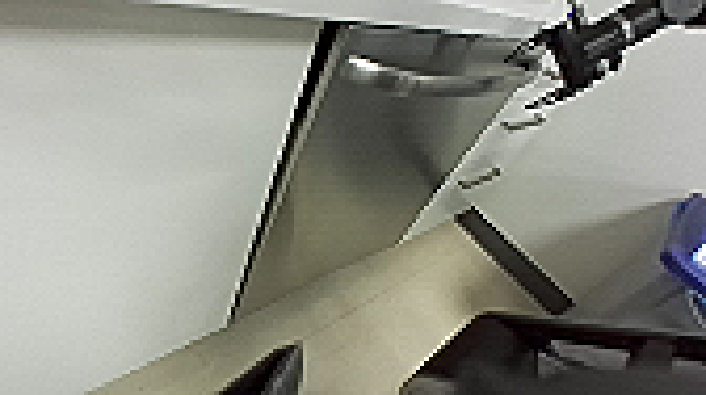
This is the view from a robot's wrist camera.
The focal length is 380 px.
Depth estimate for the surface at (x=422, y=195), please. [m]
approximately 1.08 m

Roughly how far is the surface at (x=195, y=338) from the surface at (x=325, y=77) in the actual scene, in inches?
approximately 27 in

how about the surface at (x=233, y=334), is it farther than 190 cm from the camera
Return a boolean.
false

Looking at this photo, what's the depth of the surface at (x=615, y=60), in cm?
approximately 62 cm

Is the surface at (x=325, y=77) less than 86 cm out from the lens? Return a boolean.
true

